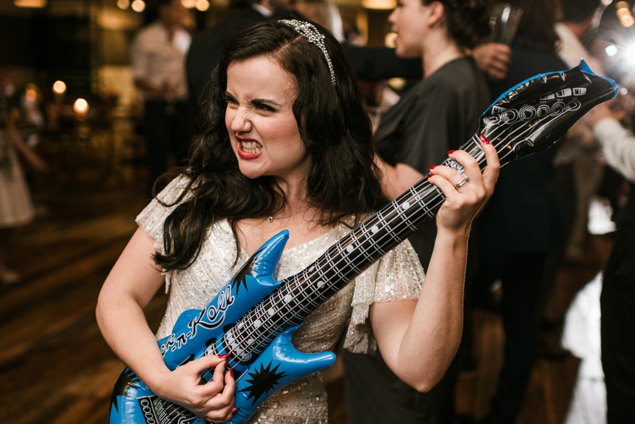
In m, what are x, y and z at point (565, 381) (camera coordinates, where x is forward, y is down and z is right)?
(2.78, 0.81, 1.19)

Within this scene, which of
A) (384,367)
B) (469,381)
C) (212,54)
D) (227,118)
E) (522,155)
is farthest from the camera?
(469,381)

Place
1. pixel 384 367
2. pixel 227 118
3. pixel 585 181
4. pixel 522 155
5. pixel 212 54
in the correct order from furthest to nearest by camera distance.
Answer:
pixel 585 181 → pixel 212 54 → pixel 384 367 → pixel 227 118 → pixel 522 155

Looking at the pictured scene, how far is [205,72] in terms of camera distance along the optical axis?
7.57 feet

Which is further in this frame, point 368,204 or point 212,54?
point 212,54

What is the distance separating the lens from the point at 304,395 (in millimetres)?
1187

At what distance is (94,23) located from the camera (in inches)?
420

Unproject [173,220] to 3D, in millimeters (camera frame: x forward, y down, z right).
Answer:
(1139, 17, -277)

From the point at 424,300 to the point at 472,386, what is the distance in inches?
79.4

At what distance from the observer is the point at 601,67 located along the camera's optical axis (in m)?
2.66

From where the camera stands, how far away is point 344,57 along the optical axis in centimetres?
115

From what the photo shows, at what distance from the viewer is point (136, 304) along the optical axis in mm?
1145

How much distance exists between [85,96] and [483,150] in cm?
801

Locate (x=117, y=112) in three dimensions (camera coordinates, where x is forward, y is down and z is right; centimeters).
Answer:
(950, -159, -319)

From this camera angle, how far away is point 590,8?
2.62 metres

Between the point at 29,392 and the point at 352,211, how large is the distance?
2035mm

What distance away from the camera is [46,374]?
2684mm

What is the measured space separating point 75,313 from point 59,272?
758 millimetres

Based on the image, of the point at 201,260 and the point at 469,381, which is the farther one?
the point at 469,381

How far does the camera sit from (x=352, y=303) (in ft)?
3.64

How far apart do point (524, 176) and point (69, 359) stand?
2.22 meters

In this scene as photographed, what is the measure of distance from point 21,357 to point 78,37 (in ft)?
30.1
